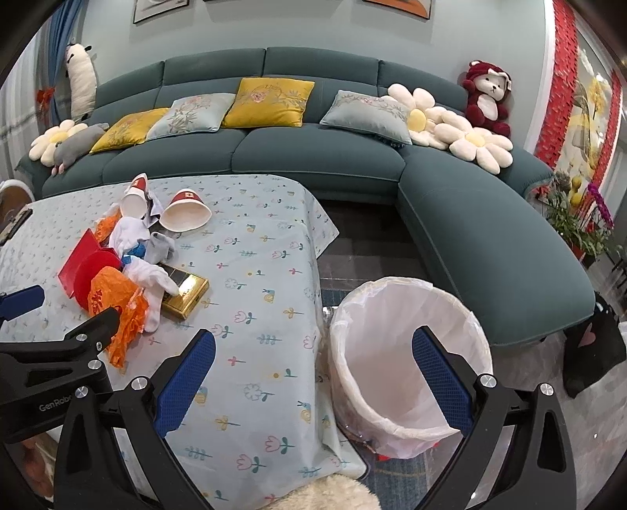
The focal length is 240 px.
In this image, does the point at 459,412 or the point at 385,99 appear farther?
the point at 385,99

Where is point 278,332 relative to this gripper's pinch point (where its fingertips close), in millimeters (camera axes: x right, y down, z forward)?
(-38, 34, 114)

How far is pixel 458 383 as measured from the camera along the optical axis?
68 mm

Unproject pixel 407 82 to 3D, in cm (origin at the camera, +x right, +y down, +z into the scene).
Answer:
(59.6, -116.8, 116.1)

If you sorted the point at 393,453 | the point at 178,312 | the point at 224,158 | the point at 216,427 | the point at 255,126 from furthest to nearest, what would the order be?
the point at 255,126 > the point at 224,158 > the point at 393,453 > the point at 178,312 > the point at 216,427

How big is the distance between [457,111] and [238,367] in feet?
6.201

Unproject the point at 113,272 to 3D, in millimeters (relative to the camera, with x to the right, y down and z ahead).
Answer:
(-228, 10, 206)

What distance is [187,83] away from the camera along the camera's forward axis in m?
1.077

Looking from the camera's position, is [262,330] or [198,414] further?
[262,330]

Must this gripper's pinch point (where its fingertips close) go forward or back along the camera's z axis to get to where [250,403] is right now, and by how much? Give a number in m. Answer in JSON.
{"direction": "forward", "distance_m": 0.057}

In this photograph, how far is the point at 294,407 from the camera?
186 millimetres

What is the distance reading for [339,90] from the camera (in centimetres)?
116.4

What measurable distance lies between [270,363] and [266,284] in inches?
4.01

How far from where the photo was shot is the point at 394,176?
0.916m

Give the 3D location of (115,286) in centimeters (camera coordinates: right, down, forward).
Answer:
(-21.7, 2.5, 19.9)

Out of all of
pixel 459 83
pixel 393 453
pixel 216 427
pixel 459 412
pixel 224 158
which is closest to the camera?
pixel 459 412

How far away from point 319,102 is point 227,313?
4.344 feet

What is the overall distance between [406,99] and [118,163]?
5.217ft

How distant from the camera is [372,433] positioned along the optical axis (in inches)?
9.65

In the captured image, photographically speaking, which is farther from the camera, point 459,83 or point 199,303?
point 459,83

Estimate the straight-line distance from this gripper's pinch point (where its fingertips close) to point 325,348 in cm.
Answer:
17.8

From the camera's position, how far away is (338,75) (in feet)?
3.811

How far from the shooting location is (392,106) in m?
1.012

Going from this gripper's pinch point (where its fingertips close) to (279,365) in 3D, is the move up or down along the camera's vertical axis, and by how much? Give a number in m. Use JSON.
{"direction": "down", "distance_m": 0.060}

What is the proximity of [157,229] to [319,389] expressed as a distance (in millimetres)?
360

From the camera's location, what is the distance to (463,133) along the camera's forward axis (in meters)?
1.086

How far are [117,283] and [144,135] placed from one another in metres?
1.186
